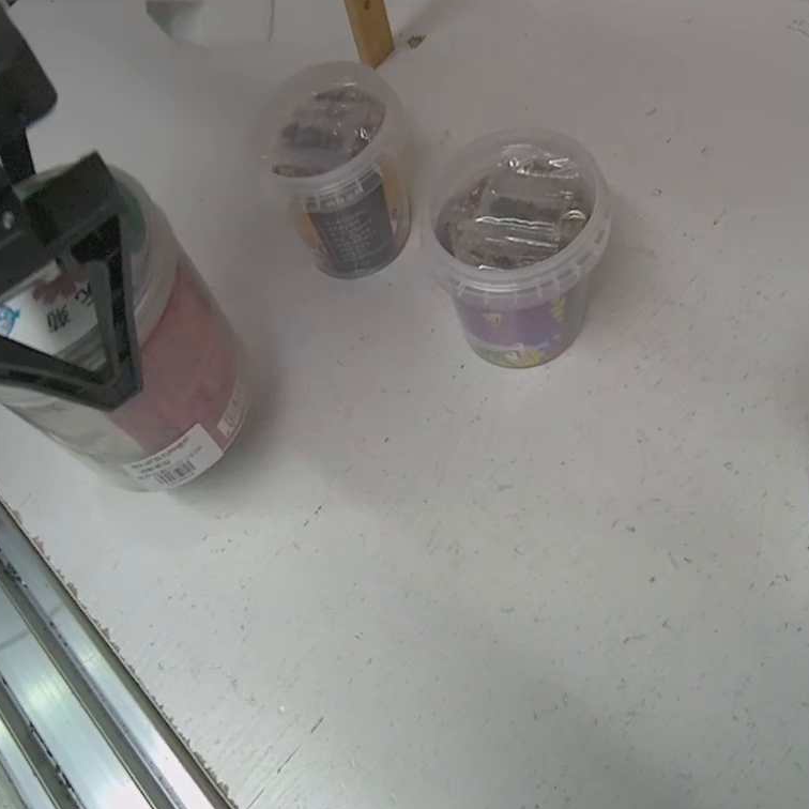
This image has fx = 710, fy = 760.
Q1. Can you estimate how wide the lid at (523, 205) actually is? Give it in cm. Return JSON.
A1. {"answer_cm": 6.2}

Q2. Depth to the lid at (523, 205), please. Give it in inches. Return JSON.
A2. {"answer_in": 10.5}

